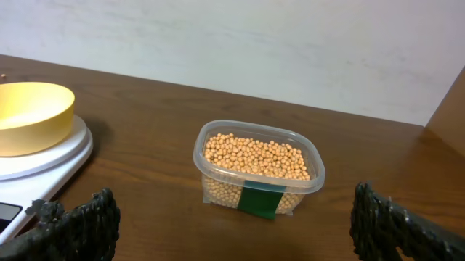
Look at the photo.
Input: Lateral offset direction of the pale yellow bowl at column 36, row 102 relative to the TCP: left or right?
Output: left
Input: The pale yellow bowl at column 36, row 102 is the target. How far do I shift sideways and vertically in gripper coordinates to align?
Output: left: 10.4 in, down: 1.1 in
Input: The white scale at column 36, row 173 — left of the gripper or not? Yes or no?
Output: yes
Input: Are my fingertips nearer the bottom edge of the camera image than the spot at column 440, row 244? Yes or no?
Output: no
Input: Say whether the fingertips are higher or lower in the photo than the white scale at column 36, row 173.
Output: lower
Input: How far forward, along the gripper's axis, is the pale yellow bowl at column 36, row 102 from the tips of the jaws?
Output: 9.0 in
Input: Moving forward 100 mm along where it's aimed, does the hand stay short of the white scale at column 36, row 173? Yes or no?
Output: yes
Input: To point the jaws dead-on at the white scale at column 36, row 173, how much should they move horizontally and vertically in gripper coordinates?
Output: left: 8.8 in, down: 3.5 in
